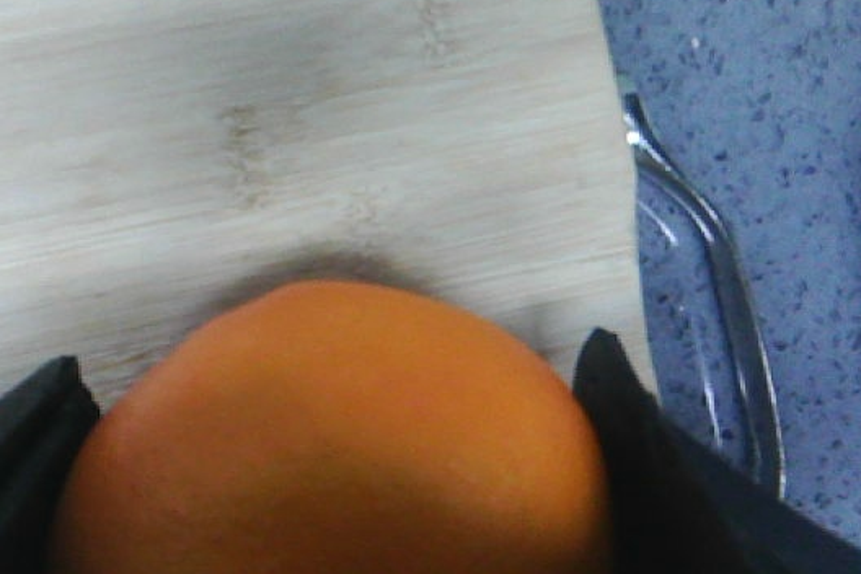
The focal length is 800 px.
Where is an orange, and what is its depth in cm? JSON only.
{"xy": [349, 450], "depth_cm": 8.6}
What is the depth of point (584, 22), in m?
0.152
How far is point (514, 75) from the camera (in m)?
0.150
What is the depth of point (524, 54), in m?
0.150
